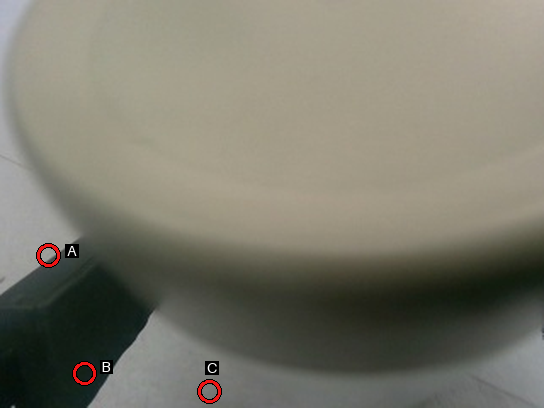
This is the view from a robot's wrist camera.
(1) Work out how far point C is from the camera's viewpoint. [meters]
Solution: Looks like 0.125 m.
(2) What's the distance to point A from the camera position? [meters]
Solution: Depth: 0.166 m.
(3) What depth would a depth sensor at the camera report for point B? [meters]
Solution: Roughly 0.066 m.
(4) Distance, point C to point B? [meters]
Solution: roughly 0.069 m
